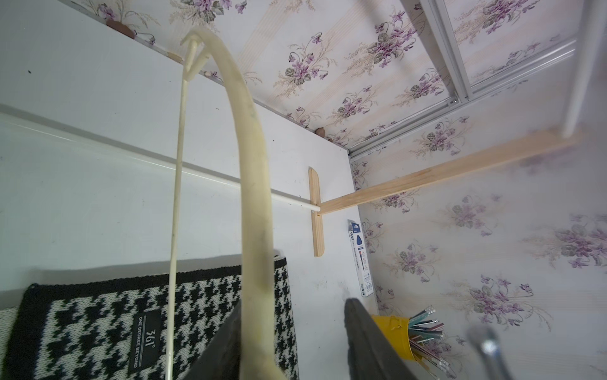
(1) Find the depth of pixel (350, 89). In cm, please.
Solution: 59.6 cm
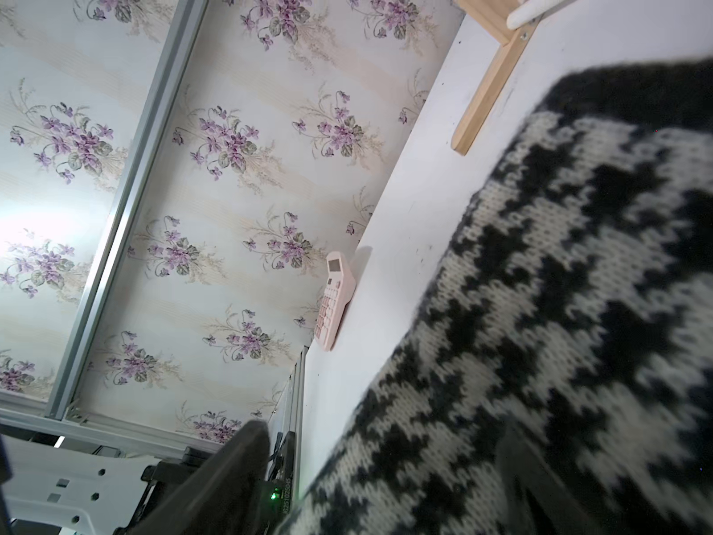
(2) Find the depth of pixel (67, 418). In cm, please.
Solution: 61.6 cm
